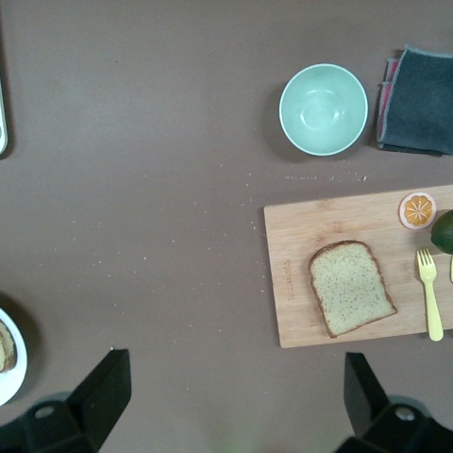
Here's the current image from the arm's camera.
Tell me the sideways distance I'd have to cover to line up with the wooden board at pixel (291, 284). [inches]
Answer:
About 2.2 in right.
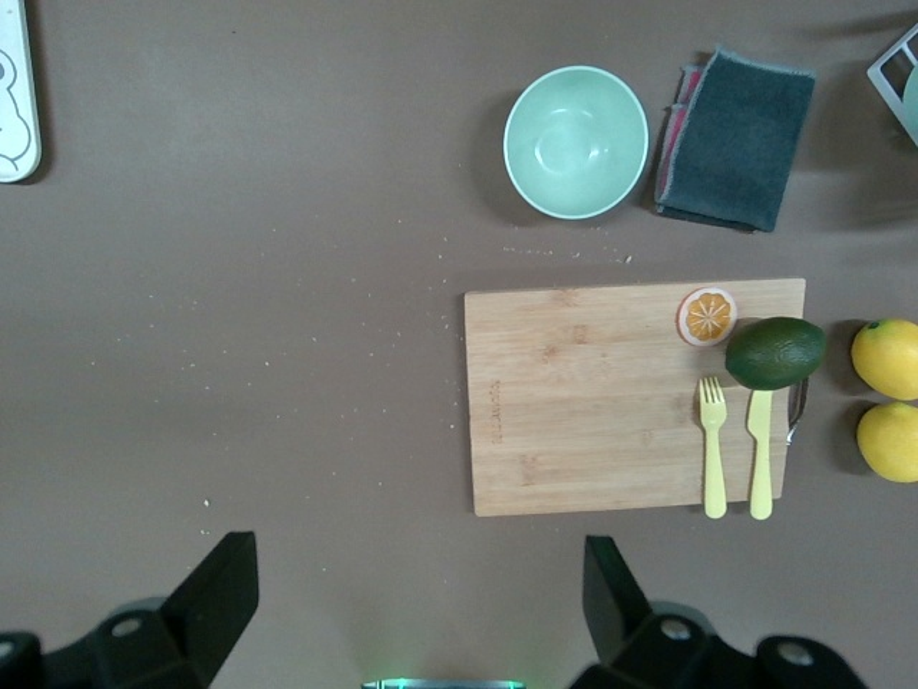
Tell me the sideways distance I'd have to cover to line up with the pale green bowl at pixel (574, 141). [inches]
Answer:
About 4.5 in right.
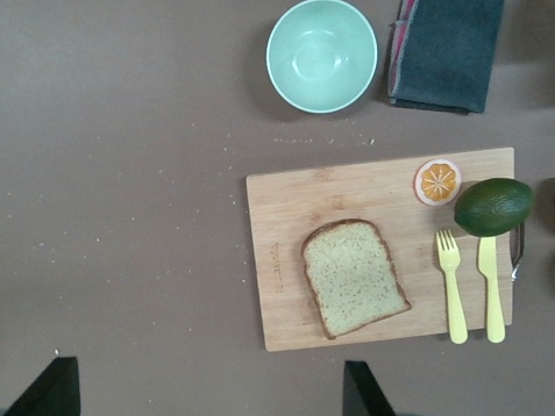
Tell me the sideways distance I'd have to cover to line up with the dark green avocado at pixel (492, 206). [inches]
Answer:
About 11.4 in right.
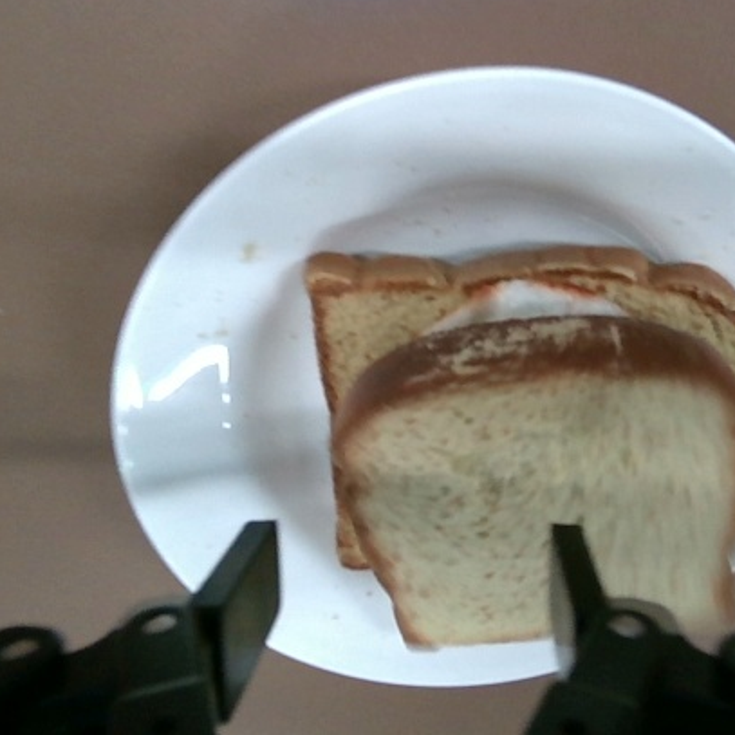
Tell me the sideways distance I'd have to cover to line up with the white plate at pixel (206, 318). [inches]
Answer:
About 2.5 in left.
